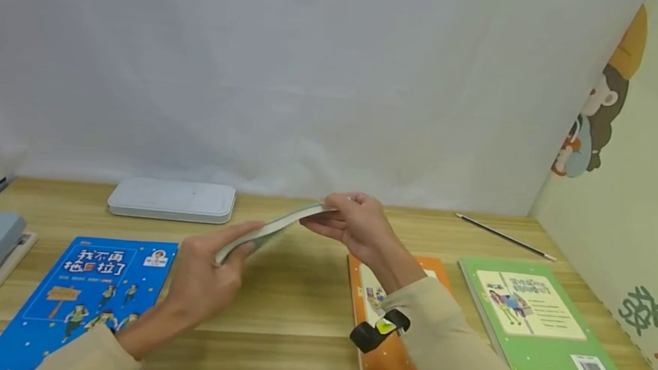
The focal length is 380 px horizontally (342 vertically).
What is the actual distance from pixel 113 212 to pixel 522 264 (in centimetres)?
69.9

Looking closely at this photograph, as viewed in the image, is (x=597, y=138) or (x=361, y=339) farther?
(x=597, y=138)

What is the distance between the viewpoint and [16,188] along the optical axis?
629mm

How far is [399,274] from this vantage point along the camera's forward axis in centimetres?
42.6

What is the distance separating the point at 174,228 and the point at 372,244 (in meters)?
0.340

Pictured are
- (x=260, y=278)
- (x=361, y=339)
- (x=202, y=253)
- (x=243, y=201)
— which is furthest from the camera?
(x=243, y=201)

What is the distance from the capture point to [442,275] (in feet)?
2.053

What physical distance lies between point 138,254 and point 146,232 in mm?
52

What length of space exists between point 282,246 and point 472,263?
12.47 inches

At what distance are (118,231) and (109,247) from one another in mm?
37

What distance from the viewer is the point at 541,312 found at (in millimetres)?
590

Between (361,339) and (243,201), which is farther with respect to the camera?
(243,201)

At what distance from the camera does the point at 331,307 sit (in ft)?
1.815

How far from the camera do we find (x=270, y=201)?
72.4 centimetres

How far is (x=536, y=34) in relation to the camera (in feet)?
1.995

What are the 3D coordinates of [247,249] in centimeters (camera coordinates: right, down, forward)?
(-8.9, 7.7, 41.2)

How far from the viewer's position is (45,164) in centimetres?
65.6

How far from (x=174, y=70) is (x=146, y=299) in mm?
386

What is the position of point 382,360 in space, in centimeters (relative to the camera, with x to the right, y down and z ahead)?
(6.5, 23.9, 48.8)

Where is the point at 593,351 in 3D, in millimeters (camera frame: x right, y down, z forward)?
(356, 249, 552)

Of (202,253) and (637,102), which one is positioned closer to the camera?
(202,253)

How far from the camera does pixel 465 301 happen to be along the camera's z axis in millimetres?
596

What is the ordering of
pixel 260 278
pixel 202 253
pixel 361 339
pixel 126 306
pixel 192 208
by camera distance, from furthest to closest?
pixel 192 208
pixel 260 278
pixel 126 306
pixel 361 339
pixel 202 253
